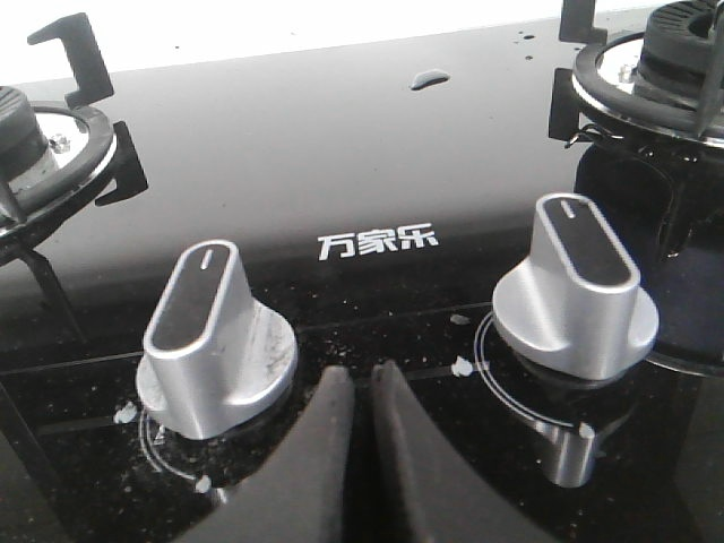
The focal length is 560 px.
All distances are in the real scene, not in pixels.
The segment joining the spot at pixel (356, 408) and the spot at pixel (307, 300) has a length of 10 centimetres.
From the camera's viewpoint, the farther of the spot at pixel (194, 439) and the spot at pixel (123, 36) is the spot at pixel (123, 36).
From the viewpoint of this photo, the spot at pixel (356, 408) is 10 centimetres away.
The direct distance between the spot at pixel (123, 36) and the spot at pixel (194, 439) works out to 48 centimetres.
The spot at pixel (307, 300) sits 20 centimetres from the camera.
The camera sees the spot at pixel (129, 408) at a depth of 17 centimetres.
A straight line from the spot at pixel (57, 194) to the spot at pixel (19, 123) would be 5 centimetres long.
